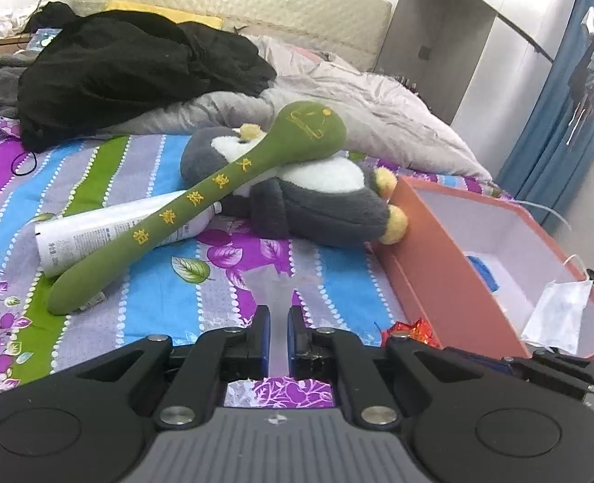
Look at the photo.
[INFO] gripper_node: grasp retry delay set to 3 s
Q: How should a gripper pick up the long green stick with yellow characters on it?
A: Grip it gently around its narrow middle.
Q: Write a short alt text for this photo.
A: A robot gripper faces a colourful bed with a plush toy, a long green stick, a white tube and a box on it.
Q: how far away is the pink box at column 439, row 276 from the camera in this shot
A: 37.1 centimeters
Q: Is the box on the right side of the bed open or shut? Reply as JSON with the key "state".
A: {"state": "open"}
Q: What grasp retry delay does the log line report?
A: The log line reports a grasp retry delay of 3 s.
Q: What's the distance from my viewpoint to the grey quilt at column 371, row 98?
A: 106.8 centimeters
